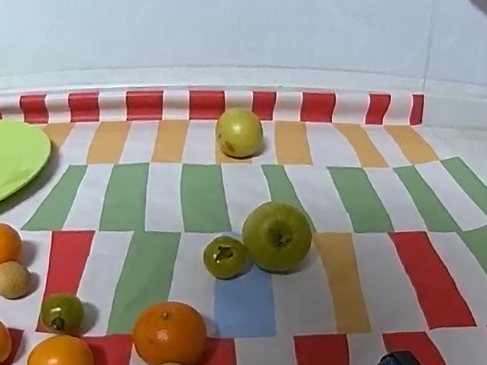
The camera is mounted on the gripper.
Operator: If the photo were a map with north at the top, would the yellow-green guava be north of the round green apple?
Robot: yes
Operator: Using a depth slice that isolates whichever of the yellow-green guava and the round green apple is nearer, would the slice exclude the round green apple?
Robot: no
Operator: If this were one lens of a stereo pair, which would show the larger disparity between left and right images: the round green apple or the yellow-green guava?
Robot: the round green apple
